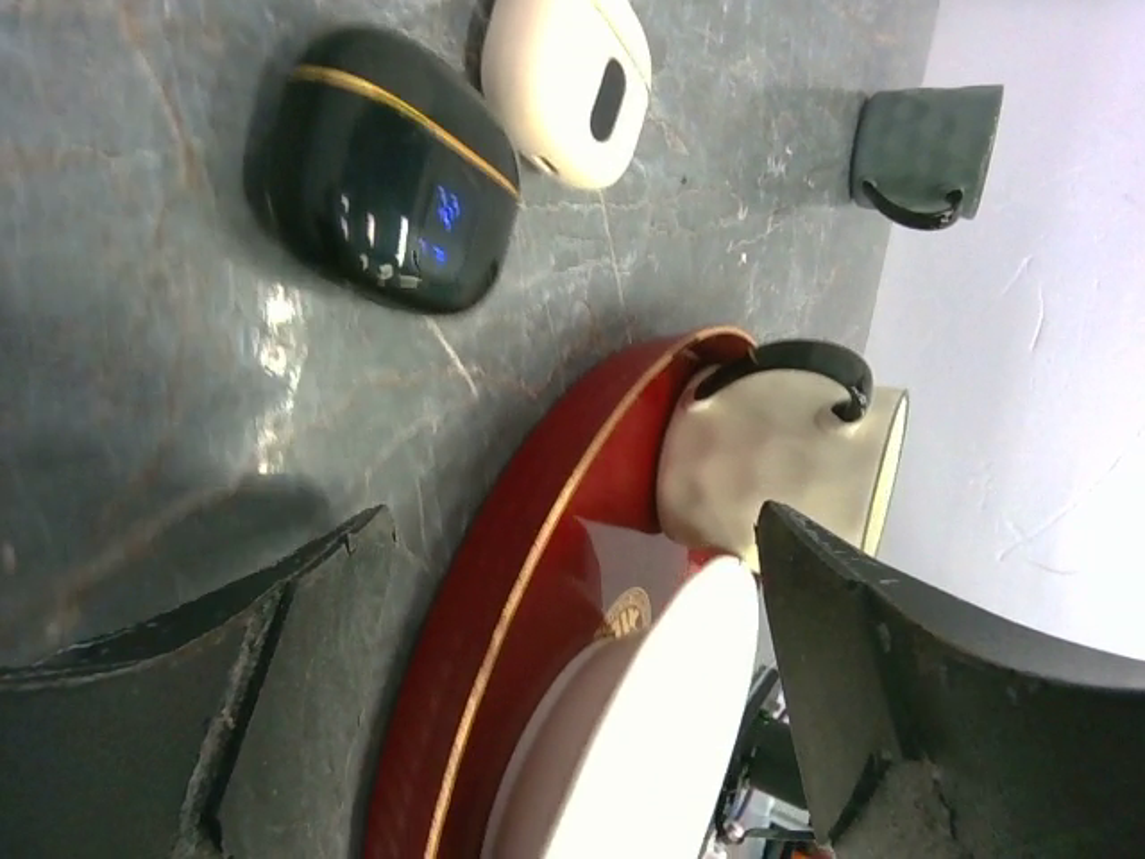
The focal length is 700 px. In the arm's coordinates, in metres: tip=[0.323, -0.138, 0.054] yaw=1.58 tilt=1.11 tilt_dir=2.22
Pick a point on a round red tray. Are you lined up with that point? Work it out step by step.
Round red tray: pixel (523, 573)
Going straight down, the gripper lands at: (422, 480)
Gap right in the picture: about 0.006 m
Gap up in the picture: about -0.021 m
Picture right, in the arm's axes = (cos(yaw), sin(yaw)) = (cos(1.58), sin(1.58)) = (-0.009, 1.000)
Picture up, in the arm's axes = (-sin(yaw), cos(yaw)) = (-1.000, -0.009)
Move = gap right * picture right + gap up * picture up = 0.006 * (-0.009, 1.000) + (-0.021) * (-1.000, -0.009) = (0.021, 0.006) m
Target = tip + move = (0.323, -0.138) + (0.021, 0.006) = (0.344, -0.132) m
Distance to move = sqrt(0.021^2 + 0.006^2) = 0.022 m
Lined up (within 0.02 m)? 0.022 >= 0.02, so no
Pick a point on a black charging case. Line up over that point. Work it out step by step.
Black charging case: pixel (387, 179)
Going straight down, the gripper lands at: (422, 480)
Gap right in the picture: about -0.029 m
Gap up in the picture: about 0.068 m
Picture right, in the arm's axes = (cos(yaw), sin(yaw)) = (cos(1.58), sin(1.58)) = (-0.009, 1.000)
Picture up, in the arm's axes = (-sin(yaw), cos(yaw)) = (-1.000, -0.009)
Move = gap right * picture right + gap up * picture up = -0.029 * (-0.009, 1.000) + 0.068 * (-1.000, -0.009) = (-0.068, -0.030) m
Target = tip + move = (0.323, -0.138) + (-0.068, -0.030) = (0.255, -0.168) m
Distance to move = sqrt((-0.068)^2 + (-0.030)^2) = 0.074 m
Lined up already (within 0.02 m)? 0.074 >= 0.02, so no
